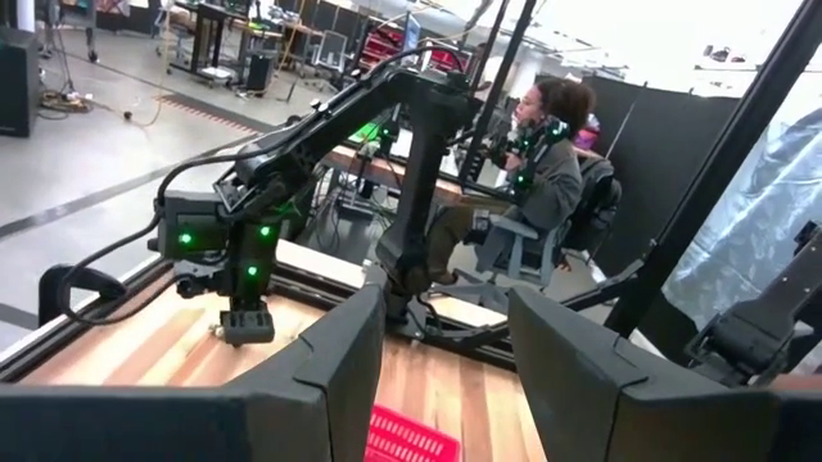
Tell me how the hand must move, in its own frame, to be at the pink basket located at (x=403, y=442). Tell me briefly.

Looks like 0.9 inches left, 13.4 inches down and 10.9 inches forward.

